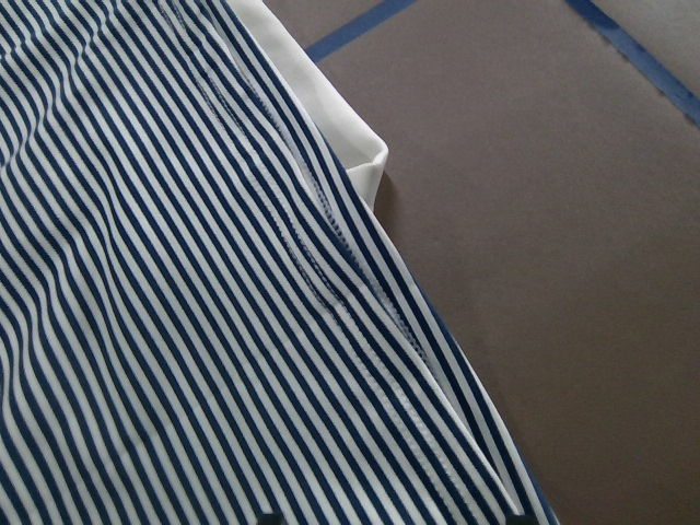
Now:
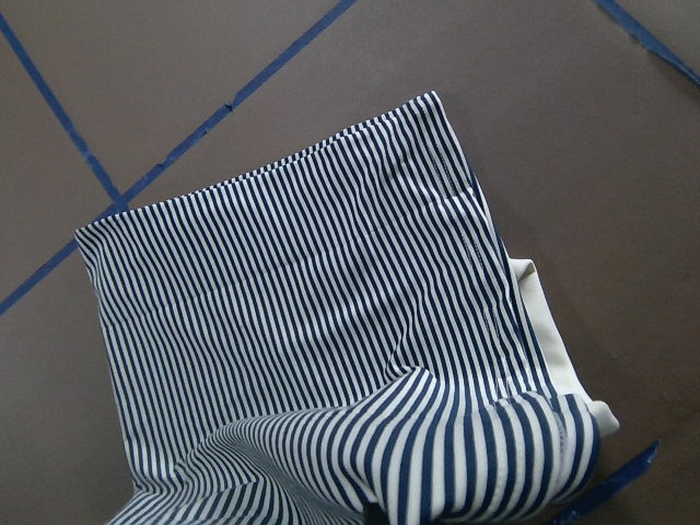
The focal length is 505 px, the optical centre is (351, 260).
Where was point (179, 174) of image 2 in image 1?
out of view
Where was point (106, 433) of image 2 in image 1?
out of view
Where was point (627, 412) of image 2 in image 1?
out of view
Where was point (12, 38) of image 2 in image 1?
out of view
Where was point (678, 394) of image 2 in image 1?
out of view
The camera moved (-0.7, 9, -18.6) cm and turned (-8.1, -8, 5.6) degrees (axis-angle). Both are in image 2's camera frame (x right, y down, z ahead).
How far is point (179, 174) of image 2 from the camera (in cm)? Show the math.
Same point in image 1: out of view, so can't triangulate
Depth ≈ 42.9 cm
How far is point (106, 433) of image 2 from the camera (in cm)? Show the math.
Same point in image 1: out of view, so can't triangulate
Depth ≈ 40.9 cm
